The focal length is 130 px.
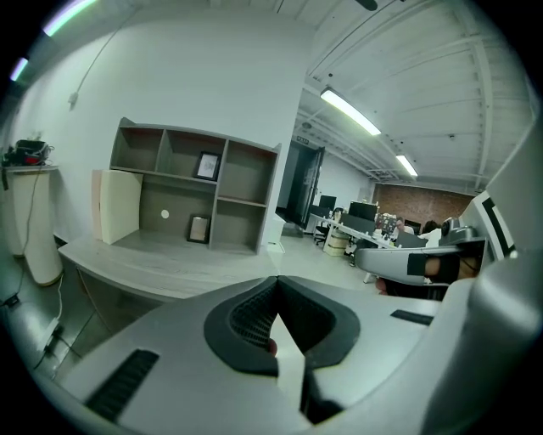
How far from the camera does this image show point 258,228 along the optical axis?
2.413 feet

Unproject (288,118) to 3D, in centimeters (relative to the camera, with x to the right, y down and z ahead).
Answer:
(9.8, -60.5, 68.6)

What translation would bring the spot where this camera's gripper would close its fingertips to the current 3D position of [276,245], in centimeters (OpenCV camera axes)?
(3.3, 25.7, 121.8)

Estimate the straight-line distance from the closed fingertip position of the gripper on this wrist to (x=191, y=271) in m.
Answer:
0.467

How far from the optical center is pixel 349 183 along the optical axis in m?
3.994

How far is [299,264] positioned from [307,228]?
193.6cm

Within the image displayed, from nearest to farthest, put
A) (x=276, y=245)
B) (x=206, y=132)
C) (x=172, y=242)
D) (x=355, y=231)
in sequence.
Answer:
(x=206, y=132)
(x=172, y=242)
(x=276, y=245)
(x=355, y=231)

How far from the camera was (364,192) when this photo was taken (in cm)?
430.1

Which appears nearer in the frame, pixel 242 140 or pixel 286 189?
pixel 242 140

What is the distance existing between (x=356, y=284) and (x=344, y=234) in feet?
4.109

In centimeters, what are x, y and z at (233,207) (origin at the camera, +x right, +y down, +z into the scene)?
(-22.0, -4.5, 71.5)

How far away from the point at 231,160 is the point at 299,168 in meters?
3.799

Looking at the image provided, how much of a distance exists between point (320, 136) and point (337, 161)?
1.141 meters

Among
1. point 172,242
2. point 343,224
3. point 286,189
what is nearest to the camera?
point 172,242

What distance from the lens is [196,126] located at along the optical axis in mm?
550

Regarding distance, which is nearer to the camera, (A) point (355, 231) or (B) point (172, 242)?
(B) point (172, 242)

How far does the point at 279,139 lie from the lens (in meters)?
0.705

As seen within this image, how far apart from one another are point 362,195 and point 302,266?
4042mm

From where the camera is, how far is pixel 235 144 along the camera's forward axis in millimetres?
573

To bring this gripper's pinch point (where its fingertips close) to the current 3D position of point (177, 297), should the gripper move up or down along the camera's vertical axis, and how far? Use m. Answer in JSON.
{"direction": "down", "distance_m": 0.188}

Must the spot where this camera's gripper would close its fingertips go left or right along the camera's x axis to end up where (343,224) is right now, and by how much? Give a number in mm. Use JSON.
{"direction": "right", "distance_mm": 1497}

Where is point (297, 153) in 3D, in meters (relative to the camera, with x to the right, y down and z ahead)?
(0.886, -2.203, 4.241)

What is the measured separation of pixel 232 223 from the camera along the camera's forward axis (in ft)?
2.410

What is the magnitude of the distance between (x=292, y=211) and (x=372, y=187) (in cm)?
352.5

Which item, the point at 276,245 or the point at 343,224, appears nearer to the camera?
the point at 276,245

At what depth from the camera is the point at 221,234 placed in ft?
2.374

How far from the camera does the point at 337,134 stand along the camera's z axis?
2471 millimetres
